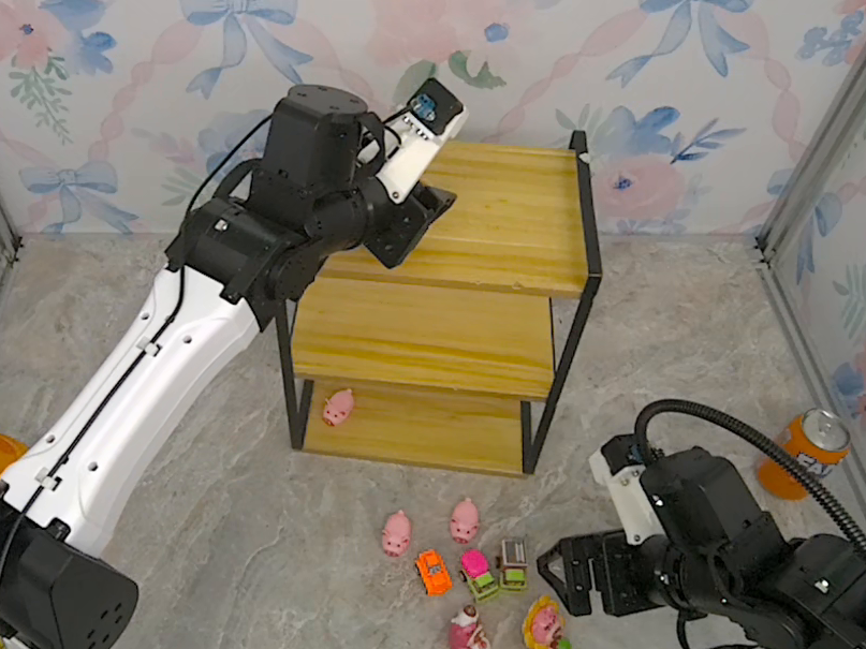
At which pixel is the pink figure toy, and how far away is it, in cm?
(468, 640), 81.7 cm
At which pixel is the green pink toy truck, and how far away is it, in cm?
(473, 564), 87.8 cm
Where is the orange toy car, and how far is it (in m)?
(435, 578), 0.877 m
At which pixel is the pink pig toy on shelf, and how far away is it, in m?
(335, 411), 0.997 m
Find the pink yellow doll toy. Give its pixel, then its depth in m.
(544, 628), 0.817 m
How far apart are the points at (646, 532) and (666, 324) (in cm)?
51.1
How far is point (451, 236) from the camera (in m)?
0.746
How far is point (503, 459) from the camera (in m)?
0.979
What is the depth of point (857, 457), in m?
1.046
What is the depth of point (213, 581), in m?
0.899
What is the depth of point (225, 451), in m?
1.004
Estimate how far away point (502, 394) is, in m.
0.849
